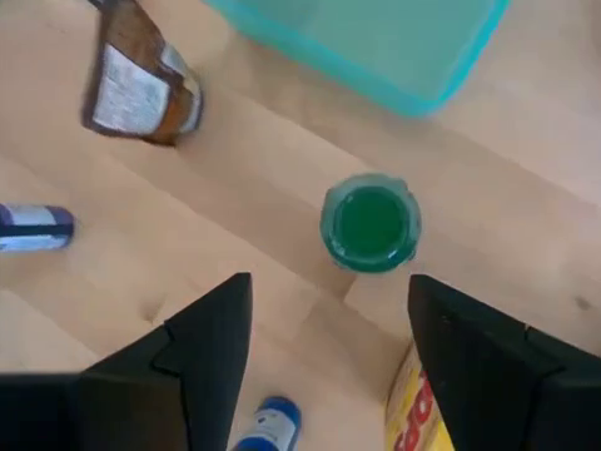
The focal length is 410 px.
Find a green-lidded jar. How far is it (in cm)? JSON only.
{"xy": [369, 226], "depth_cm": 17.9}
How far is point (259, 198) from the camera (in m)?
0.301
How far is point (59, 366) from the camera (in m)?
0.331
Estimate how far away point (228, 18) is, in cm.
29.7
